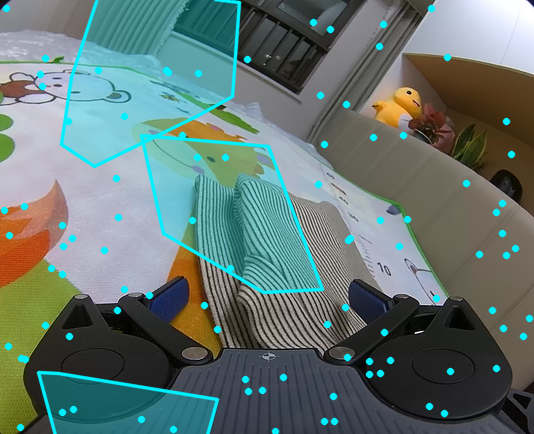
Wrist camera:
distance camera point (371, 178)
91.8 cm

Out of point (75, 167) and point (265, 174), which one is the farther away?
Point (265, 174)

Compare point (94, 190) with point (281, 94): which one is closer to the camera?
Point (94, 190)

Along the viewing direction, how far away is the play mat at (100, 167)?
18.5 cm

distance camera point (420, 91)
122.9 cm

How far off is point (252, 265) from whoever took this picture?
15.2 cm

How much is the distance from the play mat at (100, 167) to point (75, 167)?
2.6 cm

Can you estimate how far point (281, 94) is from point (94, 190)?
210.9 cm

